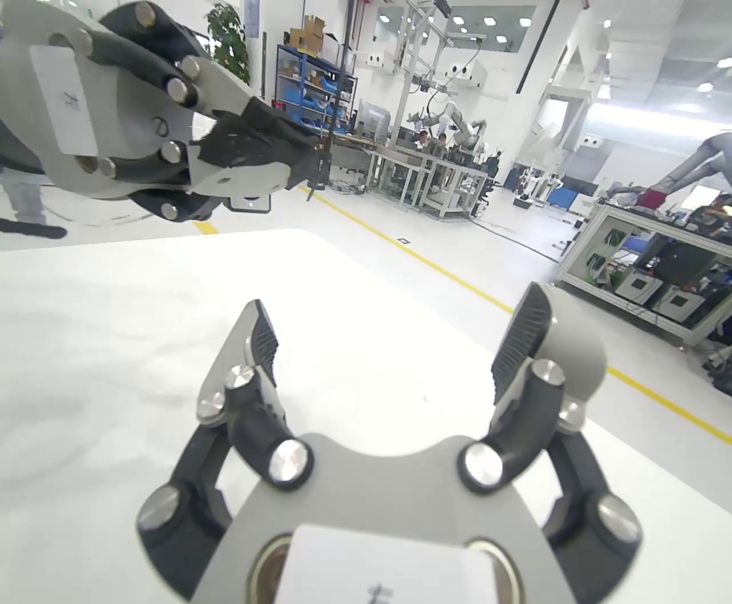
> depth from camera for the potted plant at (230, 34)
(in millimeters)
3877
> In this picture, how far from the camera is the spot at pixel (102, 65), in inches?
3.8
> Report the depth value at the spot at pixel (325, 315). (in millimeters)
434
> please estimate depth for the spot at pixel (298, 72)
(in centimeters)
384.7
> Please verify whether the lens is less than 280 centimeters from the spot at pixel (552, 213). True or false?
false
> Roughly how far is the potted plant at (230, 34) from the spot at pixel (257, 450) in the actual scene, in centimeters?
589.8
